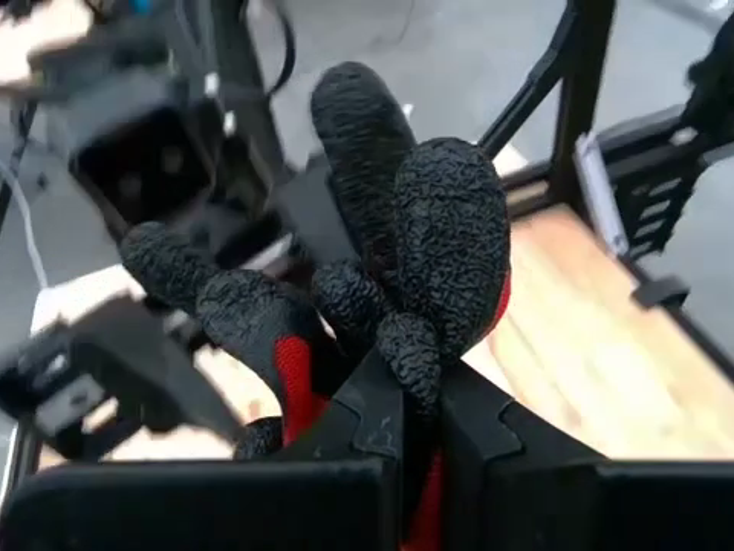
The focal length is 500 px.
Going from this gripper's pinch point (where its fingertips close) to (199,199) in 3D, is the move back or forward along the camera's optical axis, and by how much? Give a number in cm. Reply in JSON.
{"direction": "forward", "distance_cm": 9.5}

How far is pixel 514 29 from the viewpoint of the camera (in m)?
2.80

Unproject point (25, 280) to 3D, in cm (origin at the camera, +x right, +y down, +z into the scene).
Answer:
(-144.6, 2.3, 206.8)

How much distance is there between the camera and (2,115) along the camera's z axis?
272.2 cm

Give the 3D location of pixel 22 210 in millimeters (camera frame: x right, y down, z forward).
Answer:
(-1689, -318, 2396)

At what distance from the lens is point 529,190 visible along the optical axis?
692mm

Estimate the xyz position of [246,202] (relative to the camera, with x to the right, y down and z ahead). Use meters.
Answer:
(-0.052, -0.031, 0.213)

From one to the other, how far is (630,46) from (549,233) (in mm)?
2423

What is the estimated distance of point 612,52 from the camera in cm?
250.6

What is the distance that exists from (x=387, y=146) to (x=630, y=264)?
59.0 cm

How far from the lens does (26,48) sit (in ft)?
5.24

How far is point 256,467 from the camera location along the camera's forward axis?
36 millimetres

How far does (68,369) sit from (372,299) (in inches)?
5.48

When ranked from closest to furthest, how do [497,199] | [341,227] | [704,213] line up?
[497,199] < [341,227] < [704,213]

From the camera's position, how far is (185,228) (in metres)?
0.20

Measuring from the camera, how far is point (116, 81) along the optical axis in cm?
18.6

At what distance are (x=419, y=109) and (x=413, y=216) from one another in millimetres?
2515

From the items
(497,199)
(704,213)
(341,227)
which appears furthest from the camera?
(704,213)

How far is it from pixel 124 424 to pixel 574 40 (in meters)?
0.53

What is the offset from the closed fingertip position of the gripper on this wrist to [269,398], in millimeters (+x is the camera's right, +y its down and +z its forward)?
(-121, 120, 453)

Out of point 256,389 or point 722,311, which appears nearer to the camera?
point 256,389

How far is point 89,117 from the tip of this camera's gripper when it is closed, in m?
0.15

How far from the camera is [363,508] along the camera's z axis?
0.04m

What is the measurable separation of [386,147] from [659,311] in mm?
559

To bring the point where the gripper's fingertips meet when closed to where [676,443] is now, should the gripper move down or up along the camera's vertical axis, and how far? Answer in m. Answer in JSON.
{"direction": "down", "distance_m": 0.137}

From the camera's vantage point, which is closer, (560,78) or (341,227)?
(341,227)

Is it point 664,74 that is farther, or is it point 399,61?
point 399,61
